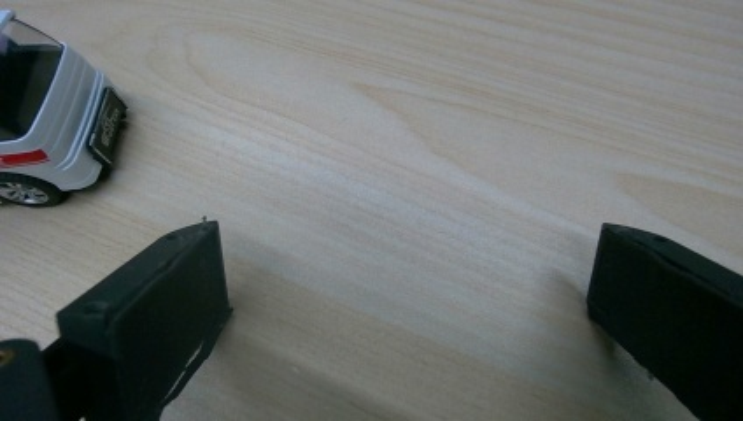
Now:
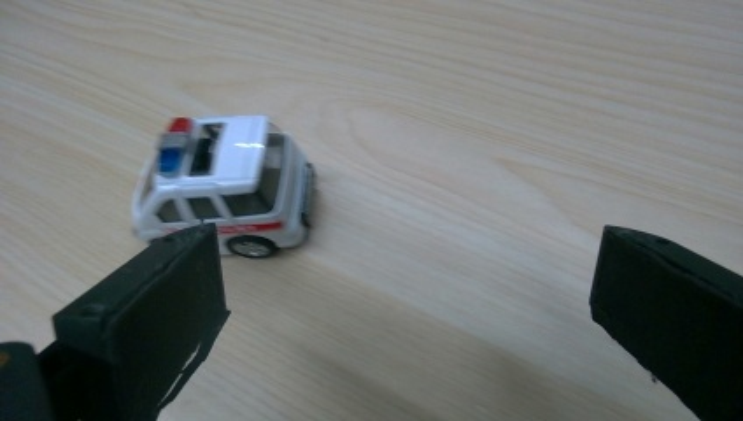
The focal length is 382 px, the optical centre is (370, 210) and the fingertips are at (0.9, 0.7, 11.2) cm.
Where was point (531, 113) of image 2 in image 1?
[400, 33]
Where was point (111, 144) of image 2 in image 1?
out of view
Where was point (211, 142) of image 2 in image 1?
out of view
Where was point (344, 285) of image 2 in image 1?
[147, 232]
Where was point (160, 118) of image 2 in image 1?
out of view
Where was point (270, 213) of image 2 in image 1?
[21, 139]
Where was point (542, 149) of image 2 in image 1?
[406, 72]
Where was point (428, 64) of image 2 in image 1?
out of view
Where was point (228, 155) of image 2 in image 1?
out of view
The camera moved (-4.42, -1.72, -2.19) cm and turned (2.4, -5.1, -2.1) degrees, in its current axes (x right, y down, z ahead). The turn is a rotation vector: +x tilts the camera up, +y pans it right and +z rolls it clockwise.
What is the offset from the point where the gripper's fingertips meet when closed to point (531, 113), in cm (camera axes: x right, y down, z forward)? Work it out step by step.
In image 1: (400, 33)
Lens distortion: small
With the camera's turn undone = (400, 33) rotated by (-2.4, 5.1, 2.1) degrees = (440, 52)
Shift in x = 440 - 531 = -91 px
Pixels from centre = 440 - 370 = 70 px
Depth = (focal length * move right - pixels from centre * move ahead) / shift = (382 * (-4.42) - 70 * (-2.19)) / (-91) = (-1688.44 - (-153.3)) / (-91) = -1535.14 / (-91) = 16.9 cm
Right of the camera = (x - centre x) * depth / focal length = (531 - 370) * 16.9 / 382 = 7.1 cm
Down from the camera = (y - centre y) * depth / focal length = (113 - 210) * 16.9 / 382 = -4.3 cm
From the fingertips = (right, down, depth) - fingertips = (7.1, -4.3, 16.9) - (0.9, 0.7, 11.2) = (6.2, -5.0, 5.7) cm
Between the fingers? no
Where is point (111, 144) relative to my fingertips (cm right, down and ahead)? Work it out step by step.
In image 1: out of view, so can't triangulate
Estimated depth ≈ 17.5 cm
Right of the camera = (x - centre x) * depth / focal length = (111 - 370) * 17.5 / 382 = -11.9 cm
Down from the camera = (y - centre y) * depth / focal length = (144 - 210) * 17.5 / 382 = -3.0 cm
From the fingertips = (right, down, depth) - fingertips = (-11.9, -3.0, 17.5) - (0.9, 0.7, 11.2) = (-12.8, -3.7, 6.3) cm
Between the fingers? no
